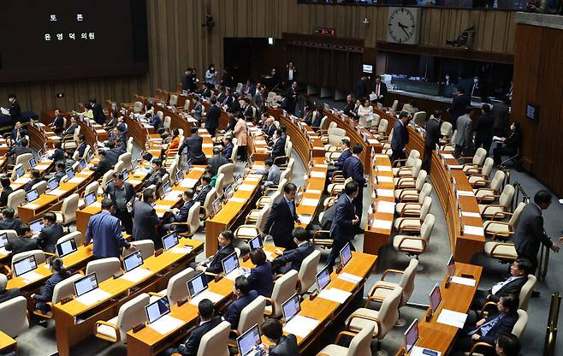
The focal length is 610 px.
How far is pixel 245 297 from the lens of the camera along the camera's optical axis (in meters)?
6.92

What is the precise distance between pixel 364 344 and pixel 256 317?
4.39ft

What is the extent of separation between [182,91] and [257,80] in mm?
6255

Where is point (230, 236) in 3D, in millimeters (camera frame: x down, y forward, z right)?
(797, 8258, -692)

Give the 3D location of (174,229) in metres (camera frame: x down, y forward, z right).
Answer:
(0.91, 10.67, -1.89)

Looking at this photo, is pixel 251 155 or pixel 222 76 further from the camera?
pixel 222 76

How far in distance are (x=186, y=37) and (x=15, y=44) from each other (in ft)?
22.9

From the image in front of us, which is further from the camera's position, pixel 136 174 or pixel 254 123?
pixel 254 123

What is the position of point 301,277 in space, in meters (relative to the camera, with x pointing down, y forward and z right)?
(1.30, 7.94, 0.26)

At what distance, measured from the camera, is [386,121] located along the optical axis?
17.2 metres

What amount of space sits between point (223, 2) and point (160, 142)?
10256 mm

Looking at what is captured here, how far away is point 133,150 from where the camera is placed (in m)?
19.3

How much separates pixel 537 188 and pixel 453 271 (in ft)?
21.9

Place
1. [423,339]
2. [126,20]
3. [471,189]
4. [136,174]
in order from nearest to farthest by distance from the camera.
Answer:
1. [423,339]
2. [471,189]
3. [136,174]
4. [126,20]

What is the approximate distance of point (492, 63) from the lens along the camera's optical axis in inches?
733

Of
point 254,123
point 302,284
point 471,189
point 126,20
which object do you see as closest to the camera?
point 302,284

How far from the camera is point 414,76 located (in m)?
21.3

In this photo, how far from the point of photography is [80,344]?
774 cm

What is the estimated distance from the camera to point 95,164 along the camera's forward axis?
1492cm

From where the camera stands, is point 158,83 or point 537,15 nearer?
point 537,15

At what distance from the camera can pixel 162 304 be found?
7.05 m

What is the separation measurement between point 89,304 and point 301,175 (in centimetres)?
863

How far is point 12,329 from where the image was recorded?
295 inches
